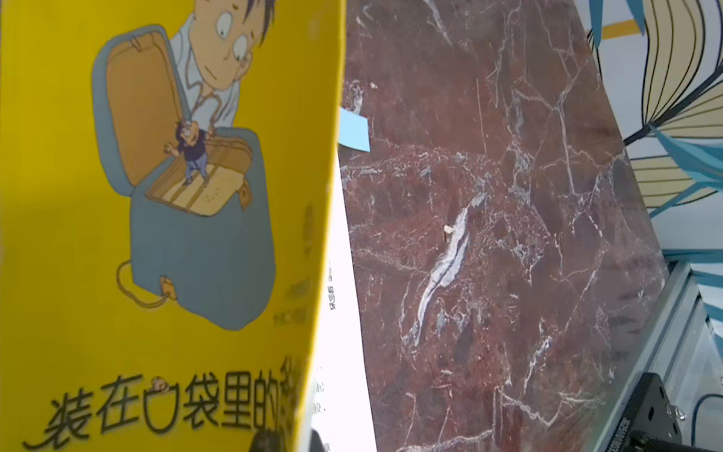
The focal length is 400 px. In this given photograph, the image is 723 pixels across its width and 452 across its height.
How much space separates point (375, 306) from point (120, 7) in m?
0.18

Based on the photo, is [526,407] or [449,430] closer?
[449,430]

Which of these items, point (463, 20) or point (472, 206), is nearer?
point (472, 206)

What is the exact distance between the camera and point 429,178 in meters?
0.28

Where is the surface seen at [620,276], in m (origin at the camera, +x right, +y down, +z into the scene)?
(0.253, 0.047, 0.461)

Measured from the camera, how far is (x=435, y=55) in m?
0.31

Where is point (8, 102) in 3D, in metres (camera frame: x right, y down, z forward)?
(-0.125, -0.042, 0.118)

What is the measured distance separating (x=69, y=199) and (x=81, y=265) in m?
0.02

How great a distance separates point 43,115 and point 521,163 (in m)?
0.34

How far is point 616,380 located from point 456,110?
0.28 m

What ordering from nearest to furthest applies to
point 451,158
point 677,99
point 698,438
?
point 451,158
point 698,438
point 677,99

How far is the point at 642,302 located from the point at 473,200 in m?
0.29

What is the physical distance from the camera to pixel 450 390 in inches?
10.18

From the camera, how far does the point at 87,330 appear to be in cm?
11.6

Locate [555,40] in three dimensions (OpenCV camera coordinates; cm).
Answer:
(19.4, -18.1, 45.7)

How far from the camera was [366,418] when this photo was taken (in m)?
0.21

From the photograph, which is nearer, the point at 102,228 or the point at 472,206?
the point at 102,228

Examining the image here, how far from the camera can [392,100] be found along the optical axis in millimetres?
265

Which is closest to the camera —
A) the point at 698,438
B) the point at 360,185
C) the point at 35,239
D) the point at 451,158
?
the point at 35,239

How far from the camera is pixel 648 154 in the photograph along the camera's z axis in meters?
0.59

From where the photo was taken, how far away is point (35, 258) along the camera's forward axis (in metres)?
0.12

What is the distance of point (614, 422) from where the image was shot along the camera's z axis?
0.39 meters

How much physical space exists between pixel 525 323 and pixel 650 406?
0.619 feet
